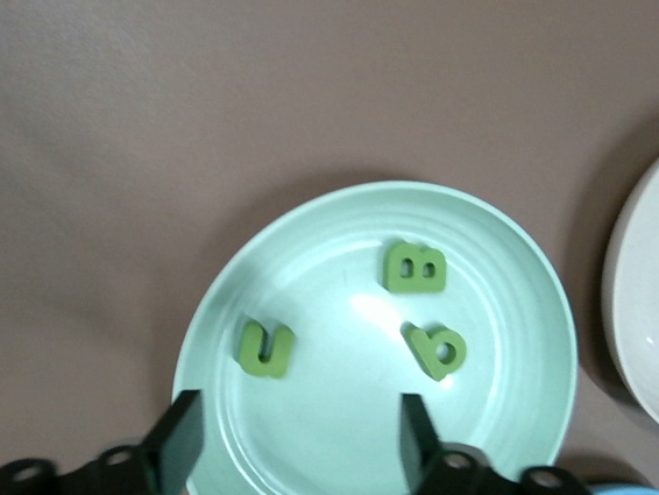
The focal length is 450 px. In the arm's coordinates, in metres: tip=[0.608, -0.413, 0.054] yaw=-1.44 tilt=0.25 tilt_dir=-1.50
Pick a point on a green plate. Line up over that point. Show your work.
Green plate: pixel (300, 451)
Spot straight below the gripper: (281, 376)
Error right in the picture ≈ 0.009 m
Error up in the picture ≈ -0.041 m
Picture right, in the arm's axes = (cos(yaw), sin(yaw)) = (cos(-1.44), sin(-1.44)) = (0.130, -0.991)
Picture up, in the arm's axes = (-sin(yaw), cos(yaw)) = (0.991, 0.130)
Move = error right × picture right + error up × picture up = 0.009 × (0.130, -0.991) + (-0.041) × (0.991, 0.130) = (-0.039, -0.014) m
New position = tip + move = (0.608, -0.413) + (-0.039, -0.014) = (0.569, -0.427) m
Length of the move = √((-0.039)² + (-0.014)²) = 0.041 m
Already lined up (within 0.02 m)? 0.041 ≥ 0.02, so no
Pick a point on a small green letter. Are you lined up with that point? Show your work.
Small green letter: pixel (412, 268)
Spot straight below the gripper: (281, 376)
Error right in the picture ≈ 0.065 m
Error up in the picture ≈ 0.048 m
Picture right, in the arm's axes = (cos(yaw), sin(yaw)) = (cos(-1.44), sin(-1.44)) = (0.130, -0.991)
Picture up, in the arm's axes = (-sin(yaw), cos(yaw)) = (0.991, 0.130)
Move = error right × picture right + error up × picture up = 0.065 × (0.130, -0.991) + 0.048 × (0.991, 0.130) = (0.056, -0.058) m
New position = tip + move = (0.608, -0.413) + (0.056, -0.058) = (0.664, -0.471) m
Length of the move = √(0.056² + (-0.058)²) = 0.081 m
Lined up (within 0.02 m)? 0.081 ≥ 0.02, so no
